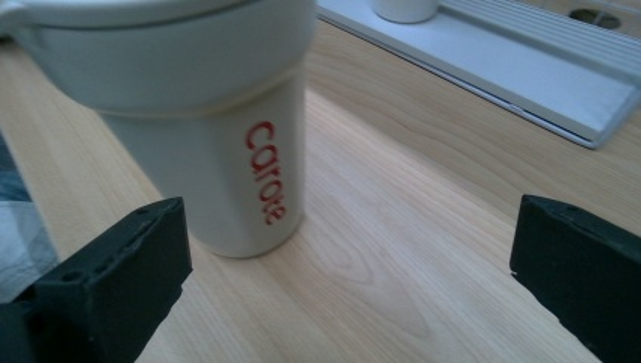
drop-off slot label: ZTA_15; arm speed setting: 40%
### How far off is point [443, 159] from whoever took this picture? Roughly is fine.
226 mm

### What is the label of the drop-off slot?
The drop-off slot label is ZTA_15.

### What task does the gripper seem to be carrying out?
Reaching for a cup

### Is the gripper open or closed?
The gripper is open.

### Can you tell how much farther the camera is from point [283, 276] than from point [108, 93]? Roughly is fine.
92 mm

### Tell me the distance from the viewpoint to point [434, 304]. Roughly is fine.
164 mm

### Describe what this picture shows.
A white cup-like container with red lettering stands on a light wood-grain surface between two black gripper fingers, with a pale tray-like panel and another white object behind it.

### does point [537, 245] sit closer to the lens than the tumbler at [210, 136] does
yes

